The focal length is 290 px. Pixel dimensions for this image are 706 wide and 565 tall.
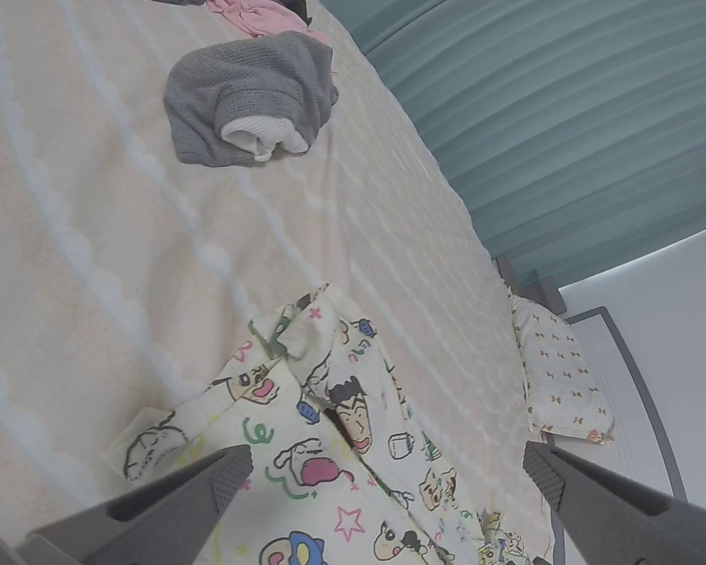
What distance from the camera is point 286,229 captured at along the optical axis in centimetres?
26.3

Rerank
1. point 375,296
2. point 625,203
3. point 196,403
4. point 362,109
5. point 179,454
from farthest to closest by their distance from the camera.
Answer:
point 625,203, point 362,109, point 375,296, point 196,403, point 179,454

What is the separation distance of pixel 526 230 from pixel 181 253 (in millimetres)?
1687

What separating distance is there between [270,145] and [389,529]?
351 millimetres

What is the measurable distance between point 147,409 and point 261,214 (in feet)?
0.569

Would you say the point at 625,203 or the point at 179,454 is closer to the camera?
the point at 179,454

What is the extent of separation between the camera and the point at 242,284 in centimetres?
20.3

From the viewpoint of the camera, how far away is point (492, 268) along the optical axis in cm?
116.6

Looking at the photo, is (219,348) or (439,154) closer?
(219,348)

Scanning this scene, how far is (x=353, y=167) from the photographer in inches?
17.57

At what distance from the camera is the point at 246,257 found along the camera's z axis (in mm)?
214

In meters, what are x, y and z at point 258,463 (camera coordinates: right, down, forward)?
(-0.056, 0.099, 0.140)

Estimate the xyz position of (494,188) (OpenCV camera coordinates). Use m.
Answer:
(0.726, -0.506, 1.374)

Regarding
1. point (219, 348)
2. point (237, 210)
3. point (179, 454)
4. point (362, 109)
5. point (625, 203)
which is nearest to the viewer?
point (179, 454)

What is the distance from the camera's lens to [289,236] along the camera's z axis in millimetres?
261

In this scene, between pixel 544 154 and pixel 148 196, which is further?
pixel 544 154

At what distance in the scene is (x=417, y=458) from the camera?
0.236m

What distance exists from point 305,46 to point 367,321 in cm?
31.9

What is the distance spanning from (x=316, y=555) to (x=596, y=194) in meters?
1.784

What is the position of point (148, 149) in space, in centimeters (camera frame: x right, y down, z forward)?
(-15.4, -10.1, 18.5)

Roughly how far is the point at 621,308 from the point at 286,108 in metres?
1.700

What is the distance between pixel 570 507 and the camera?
0.167 ft

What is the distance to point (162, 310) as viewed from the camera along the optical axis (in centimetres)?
15.3
